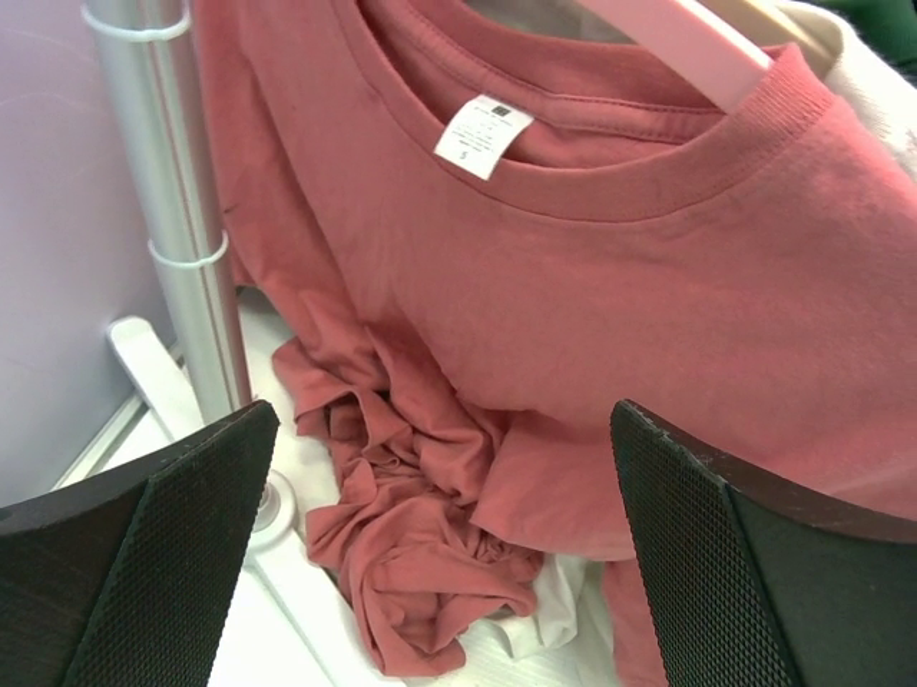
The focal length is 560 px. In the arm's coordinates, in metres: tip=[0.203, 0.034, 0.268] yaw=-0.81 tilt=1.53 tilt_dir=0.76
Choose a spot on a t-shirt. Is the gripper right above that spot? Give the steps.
T-shirt: at (705, 265)
Spot straight below the gripper: (381, 631)
Gap right in the image ≈ 0.082 m
Gap up in the image ≈ 0.059 m
Image right, in the arm's axes = (cos(yaw), sin(yaw)) = (cos(-0.81), sin(-0.81)) = (0.689, -0.724)
Image up, in the arm's axes = (-sin(yaw), cos(yaw)) = (0.724, 0.689)
Move = gap right × image right + gap up × image up = 0.082 × (0.689, -0.724) + 0.059 × (0.724, 0.689) = (0.099, -0.019) m
Target = tip + move = (0.203, 0.034) + (0.099, -0.019) = (0.302, 0.015) m
Distance to move = √(0.099² + (-0.019)²) = 0.101 m
Lined up (within 0.02 m)? 0.101 ≥ 0.02, so no
